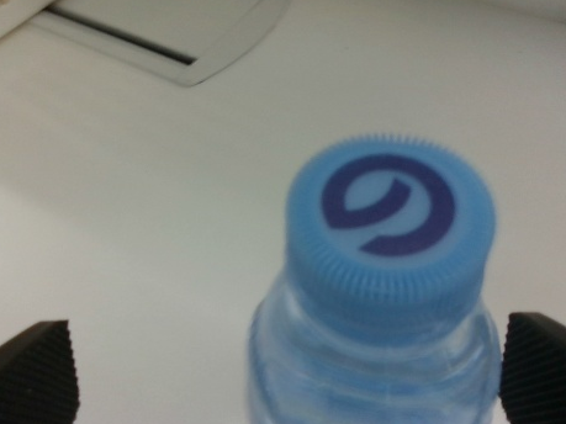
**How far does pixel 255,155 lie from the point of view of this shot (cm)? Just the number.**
30.7

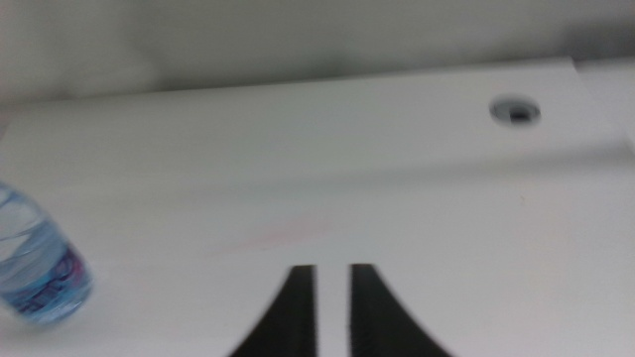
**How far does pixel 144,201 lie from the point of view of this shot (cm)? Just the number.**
47.9

